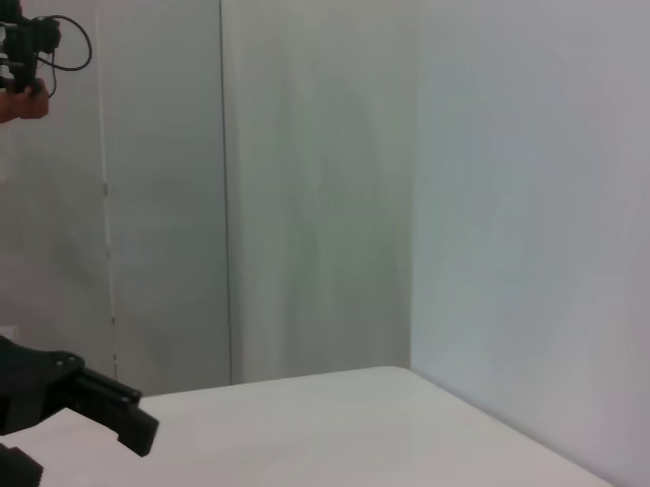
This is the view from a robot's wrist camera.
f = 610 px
Tell me: pixel x=303, y=101 or pixel x=582, y=229, which is nearer the camera?
=> Pixel x=582, y=229
Let me know the depth of pixel x=352, y=165.
=> Approximately 38.1 inches
Compare pixel x=445, y=39 with pixel x=210, y=73: which one is closer to the camera?
=> Pixel x=445, y=39
Could you work out the distance between pixel x=210, y=73 and pixel x=582, y=75?
=> Approximately 43.1 inches
What distance separates pixel x=582, y=75 from the camera?
=> Approximately 21.0 inches
From this vantage point, how far off is pixel x=191, y=418?
=> Approximately 25.1 inches
Now find how far pixel x=303, y=101 is from pixel x=352, y=165.
=> Approximately 8.8 inches
